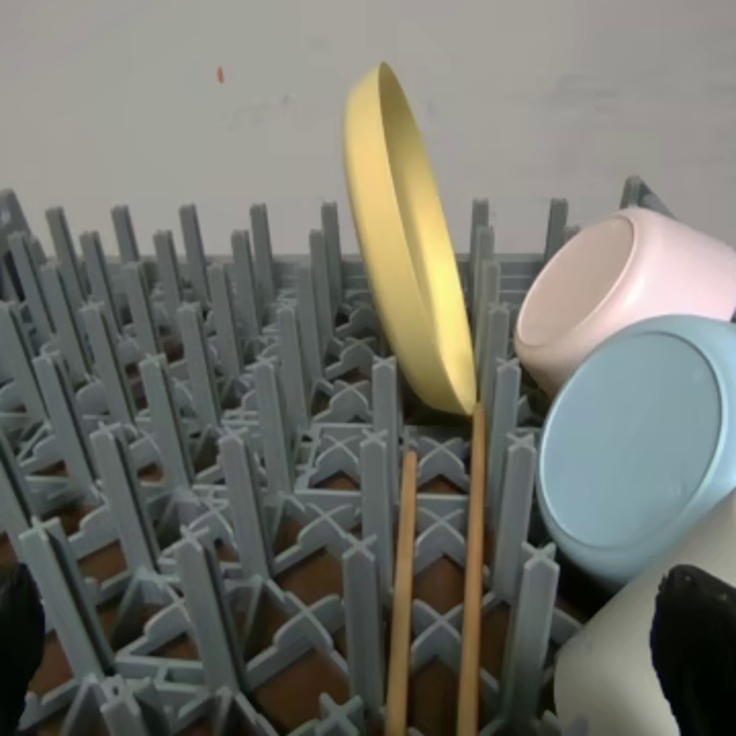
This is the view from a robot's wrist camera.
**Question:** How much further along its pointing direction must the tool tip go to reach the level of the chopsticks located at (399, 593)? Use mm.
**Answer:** 131 millimetres.

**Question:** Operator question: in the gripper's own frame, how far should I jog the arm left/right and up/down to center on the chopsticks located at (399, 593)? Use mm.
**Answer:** You'd move 25 millimetres right and 128 millimetres down.

